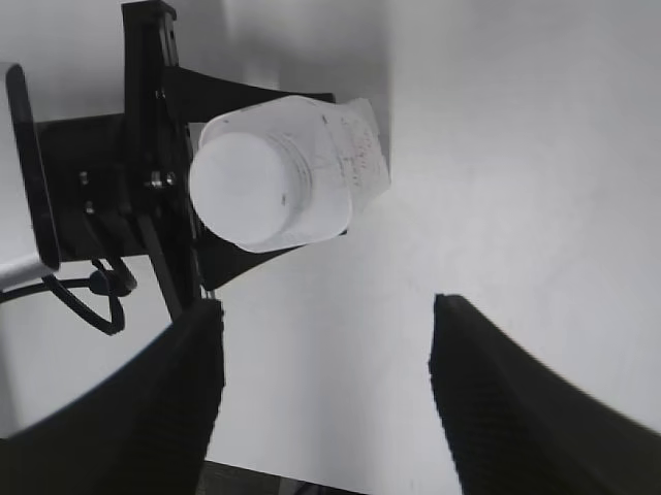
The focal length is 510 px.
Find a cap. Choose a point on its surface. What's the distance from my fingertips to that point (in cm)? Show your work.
Where the fingertips would meet: pixel (327, 334), depth ≈ 12.1 cm
Cap: pixel (245, 191), depth ≈ 16.8 cm
Forward = object depth − fingertip depth = 16.8 − 12.1 = 4.7 cm
Right of the fingertips ≈ -2.8 cm
Down from the fingertips ≈ -3.8 cm
Straight-line distance = √(forward² + right² + down²) = √(4.7² + (-2.8)² + (-3.8)²) = 6.7 cm
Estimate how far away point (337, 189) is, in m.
0.189
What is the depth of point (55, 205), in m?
0.213
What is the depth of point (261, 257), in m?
0.238
